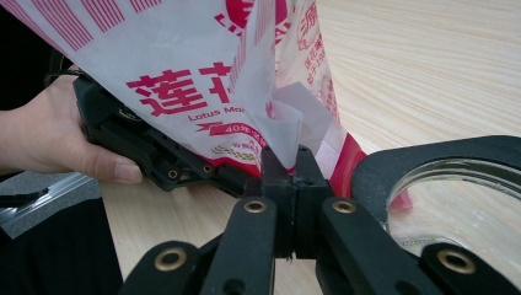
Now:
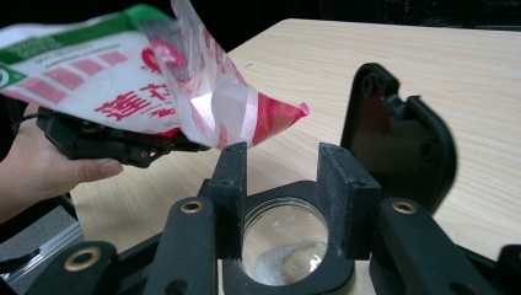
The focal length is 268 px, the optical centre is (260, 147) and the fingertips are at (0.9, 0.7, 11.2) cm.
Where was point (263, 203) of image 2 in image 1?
[423, 165]
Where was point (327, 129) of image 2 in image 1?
[430, 89]
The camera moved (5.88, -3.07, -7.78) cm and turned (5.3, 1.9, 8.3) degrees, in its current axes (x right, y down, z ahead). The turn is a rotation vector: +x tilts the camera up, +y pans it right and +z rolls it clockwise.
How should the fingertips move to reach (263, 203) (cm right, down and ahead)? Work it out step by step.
In image 1: (423, 165)
Lens distortion: small
Corrected for the turn = (423, 165) rotated by (-5.3, -1.9, -8.3) degrees = (415, 167)
Disparity in x = 415 - 263 = 152 px
Pixels from centre = 415 - 260 = 155 px
Depth = (focal length · move right - pixels from centre · move ahead) / disparity = (268 · 5.88 - 155 · (-7.78)) / 152 = (1575.84 - (-1205.9)) / 152 = 2781.74 / 152 = 18.3 cm
Right of the camera = (x - centre x) · depth / focal length = (263 - 260) · 18.3 / 268 = 0.2 cm
Down from the camera = (y - centre y) · depth / focal length = (203 - 147) · 18.3 / 268 = 3.8 cm
From the fingertips = (right, down, depth) - fingertips = (0.2, 3.8, 18.3) - (0.9, 0.7, 11.2) = (-0.7, 3.1, 7.1) cm
Is that point where the fingertips would close? no
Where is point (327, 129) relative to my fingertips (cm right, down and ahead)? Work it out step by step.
In image 1: (430, 89)
Lens distortion: small
Corrected for the turn = (430, 89) rotated by (-5.3, -1.9, -8.3) degrees = (407, 93)
Disparity in x = 407 - 327 = 80 px
Pixels from centre = 407 - 260 = 147 px
Depth = (focal length · move right - pixels from centre · move ahead) / disparity = (268 · 5.88 - 147 · (-7.78)) / 80 = (1575.84 - (-1143.66)) / 80 = 2719.5 / 80 = 34.0 cm
Right of the camera = (x - centre x) · depth / focal length = (327 - 260) · 34.0 / 268 = 8.5 cm
Down from the camera = (y - centre y) · depth / focal length = (129 - 147) · 34.0 / 268 = -2.3 cm
From the fingertips = (right, down, depth) - fingertips = (8.5, -2.3, 34.0) - (0.9, 0.7, 11.2) = (7.6, -3.0, 22.8) cm
Is that point where the fingertips would close? no
